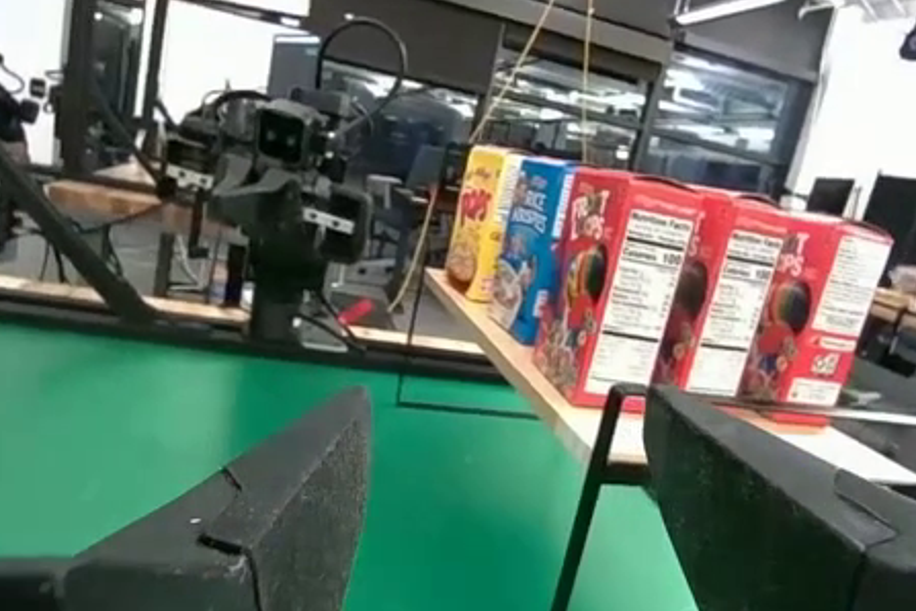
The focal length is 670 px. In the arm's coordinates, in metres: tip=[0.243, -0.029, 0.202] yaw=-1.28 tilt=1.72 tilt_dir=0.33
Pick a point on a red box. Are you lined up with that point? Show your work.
Red box: at (636, 216)
Where the gripper would land, going straight down: below the image
Gap right in the image ≈ 0.070 m
Gap up in the image ≈ 0.228 m
Image right, in the arm's axes = (cos(yaw), sin(yaw)) = (cos(-1.28), sin(-1.28)) = (0.287, -0.958)
Image up, in the arm's axes = (-sin(yaw), cos(yaw)) = (0.958, 0.287)
Move = gap right * image right + gap up * image up = 0.070 * (0.287, -0.958) + 0.228 * (0.958, 0.287) = (0.239, -0.002) m
New position = tip + move = (0.243, -0.029) + (0.239, -0.002) = (0.482, -0.031) m
Distance to move = sqrt(0.239^2 + (-0.002)^2) = 0.239 m
Lined up (within 0.02 m)? 0.239 >= 0.02, so no
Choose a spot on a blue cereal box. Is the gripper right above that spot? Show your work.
Blue cereal box: at (527, 281)
Where the gripper would land, going straight down: below the image
Gap right in the image ≈ 0.043 m
Gap up in the image ≈ 0.360 m
Image right, in the arm's axes = (cos(yaw), sin(yaw)) = (cos(-1.28), sin(-1.28)) = (0.287, -0.958)
Image up, in the arm's axes = (-sin(yaw), cos(yaw)) = (0.958, 0.287)
Move = gap right * image right + gap up * image up = 0.043 * (0.287, -0.958) + 0.360 * (0.958, 0.287) = (0.357, 0.062) m
New position = tip + move = (0.243, -0.029) + (0.357, 0.062) = (0.600, 0.033) m
Distance to move = sqrt(0.357^2 + 0.062^2) = 0.362 m
Lined up (within 0.02 m)? 0.362 >= 0.02, so no
